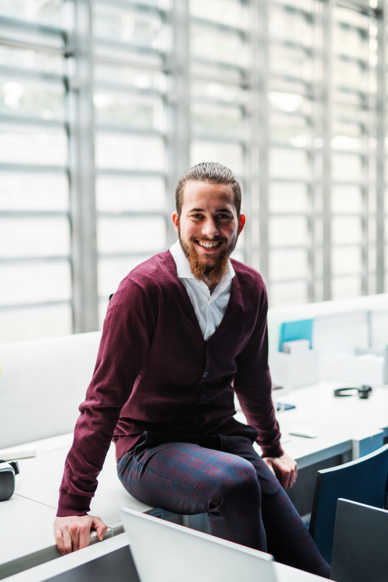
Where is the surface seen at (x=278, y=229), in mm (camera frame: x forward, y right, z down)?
(5223, 755, -547)

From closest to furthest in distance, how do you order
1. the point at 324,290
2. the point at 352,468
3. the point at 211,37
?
the point at 352,468
the point at 211,37
the point at 324,290

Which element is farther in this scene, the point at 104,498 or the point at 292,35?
the point at 292,35

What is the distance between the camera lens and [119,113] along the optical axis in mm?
3957

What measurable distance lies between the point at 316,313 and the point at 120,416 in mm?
2148

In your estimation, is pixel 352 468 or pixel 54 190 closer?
pixel 352 468

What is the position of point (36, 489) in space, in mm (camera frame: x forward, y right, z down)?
(1748, -470, 593)

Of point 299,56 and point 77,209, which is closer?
point 77,209

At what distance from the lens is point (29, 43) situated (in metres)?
3.42

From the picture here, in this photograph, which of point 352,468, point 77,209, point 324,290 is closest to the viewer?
point 352,468

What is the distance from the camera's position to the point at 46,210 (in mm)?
3652

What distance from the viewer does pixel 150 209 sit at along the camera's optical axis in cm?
418

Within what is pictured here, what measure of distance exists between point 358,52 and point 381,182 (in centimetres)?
132

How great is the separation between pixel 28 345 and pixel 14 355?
0.08m

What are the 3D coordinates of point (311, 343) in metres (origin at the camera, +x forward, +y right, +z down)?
(3.20, 0.64, 0.29)

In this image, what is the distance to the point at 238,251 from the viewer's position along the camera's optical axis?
4848mm

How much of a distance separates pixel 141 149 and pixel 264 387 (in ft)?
8.63

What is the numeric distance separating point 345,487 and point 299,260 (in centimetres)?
396

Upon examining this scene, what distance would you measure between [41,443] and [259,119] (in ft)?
11.2

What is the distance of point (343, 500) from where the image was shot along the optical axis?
1280 mm

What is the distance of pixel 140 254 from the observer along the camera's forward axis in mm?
4160

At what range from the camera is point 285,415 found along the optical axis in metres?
2.56

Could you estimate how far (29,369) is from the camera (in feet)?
7.46
